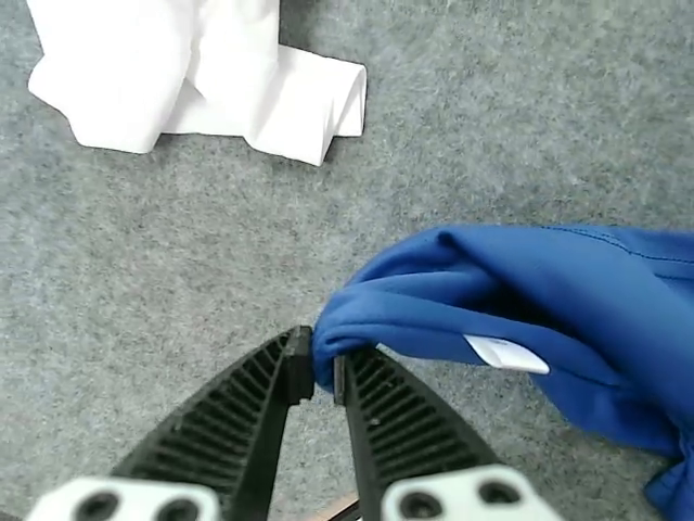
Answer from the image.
depth reading for the white shirt at (184, 76): 198 millimetres
measured distance the white shirt at (184, 76) to point (348, 479): 190 millimetres
point (50, 60) depth (from camera): 202 millimetres
depth at point (348, 479): 230 millimetres
depth reading for point (381, 331): 128 millimetres
